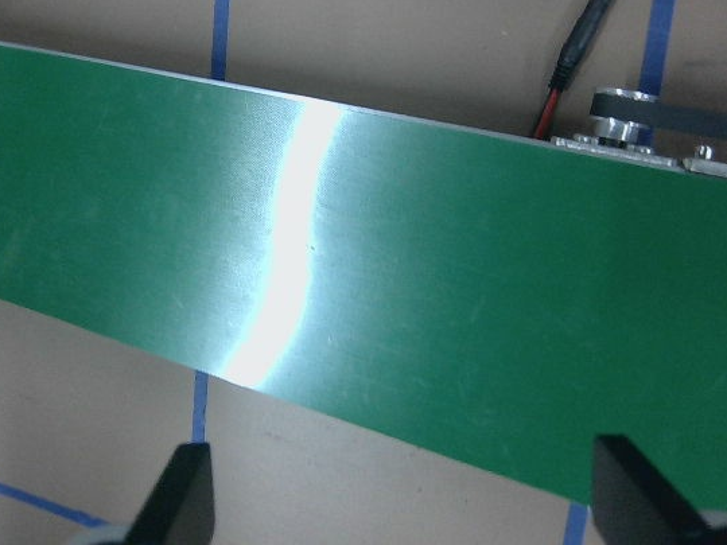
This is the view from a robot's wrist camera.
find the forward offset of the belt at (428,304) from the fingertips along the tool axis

124 mm

